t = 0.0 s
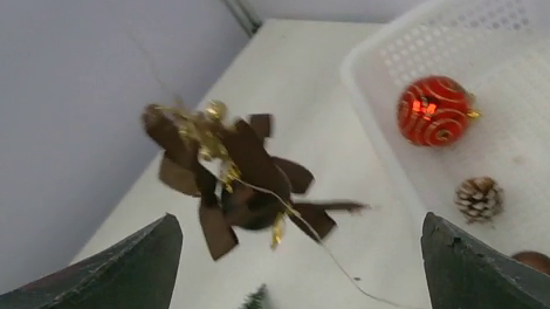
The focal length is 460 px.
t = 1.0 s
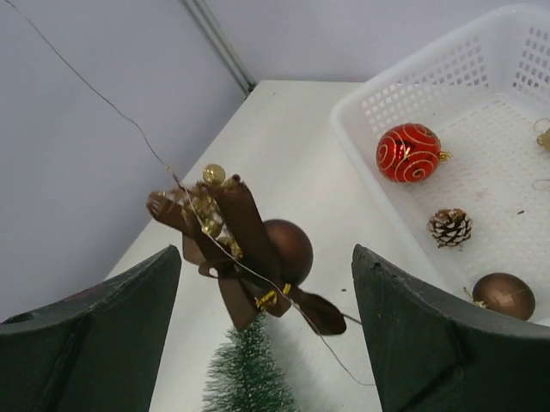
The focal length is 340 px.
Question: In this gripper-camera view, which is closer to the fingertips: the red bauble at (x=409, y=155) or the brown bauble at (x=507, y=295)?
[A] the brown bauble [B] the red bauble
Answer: A

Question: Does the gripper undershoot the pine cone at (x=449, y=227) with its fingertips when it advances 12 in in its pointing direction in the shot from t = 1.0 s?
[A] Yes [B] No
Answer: B

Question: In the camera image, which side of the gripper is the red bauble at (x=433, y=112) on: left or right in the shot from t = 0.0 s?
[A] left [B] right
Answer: B

